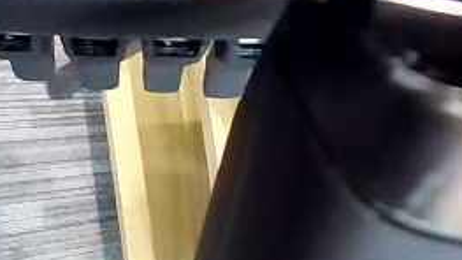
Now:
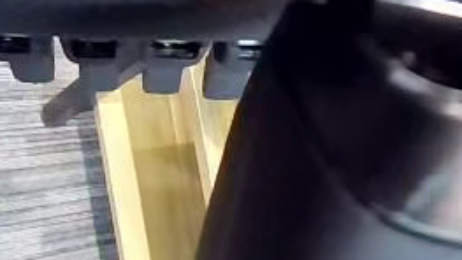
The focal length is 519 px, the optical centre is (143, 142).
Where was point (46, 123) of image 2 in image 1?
[51, 95]
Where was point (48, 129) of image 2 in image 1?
[52, 101]
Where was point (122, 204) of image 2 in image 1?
[125, 180]
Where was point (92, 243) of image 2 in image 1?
[94, 219]
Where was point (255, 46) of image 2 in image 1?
on the gripper
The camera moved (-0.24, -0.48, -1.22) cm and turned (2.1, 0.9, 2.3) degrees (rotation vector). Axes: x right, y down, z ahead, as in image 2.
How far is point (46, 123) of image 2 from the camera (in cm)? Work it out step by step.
Match in image 1: (51, 95)
Lens distortion: small
Without the rotation = (51, 95) rotated by (-2.1, -0.9, -2.3) degrees = (41, 118)
Disparity in x = 41 - 46 = -5 px, too small to triangulate
Estimated depth ~ 59.7 cm
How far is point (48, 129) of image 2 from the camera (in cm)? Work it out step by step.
Match in image 1: (52, 101)
Lens distortion: small
Without the rotation = (52, 101) rotated by (-2.1, -0.9, -2.3) degrees = (43, 124)
Disparity in x = 43 - 48 = -5 px, too small to triangulate
Estimated depth ~ 59.6 cm
